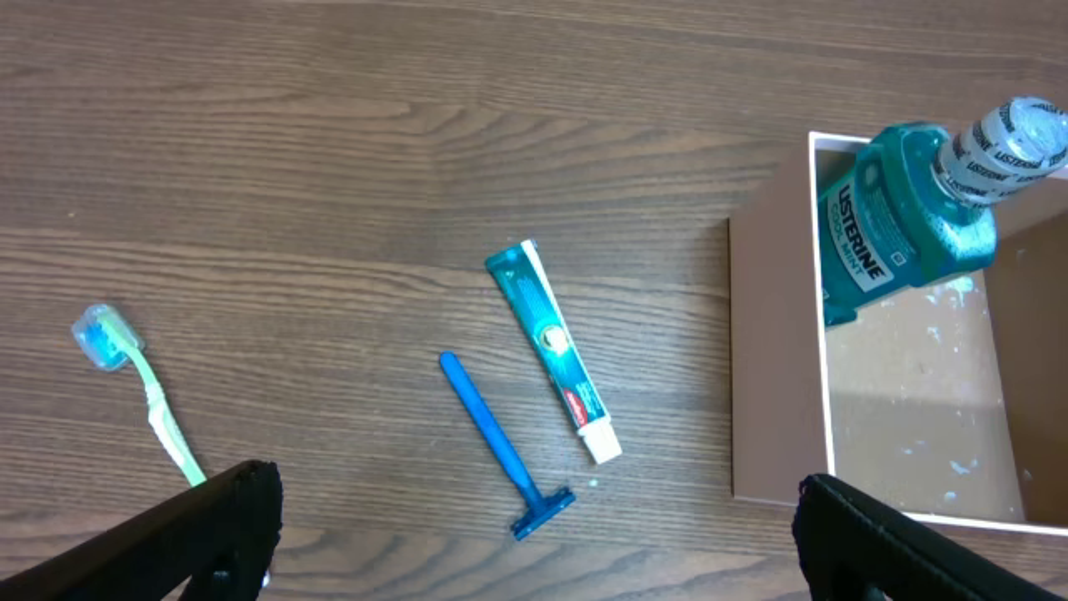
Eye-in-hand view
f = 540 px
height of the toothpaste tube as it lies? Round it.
2 cm
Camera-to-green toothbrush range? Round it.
31 cm
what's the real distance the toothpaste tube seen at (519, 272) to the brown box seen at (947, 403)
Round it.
29 cm
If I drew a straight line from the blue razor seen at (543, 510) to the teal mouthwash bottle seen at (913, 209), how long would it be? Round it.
23 cm
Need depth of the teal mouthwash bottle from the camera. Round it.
23 cm
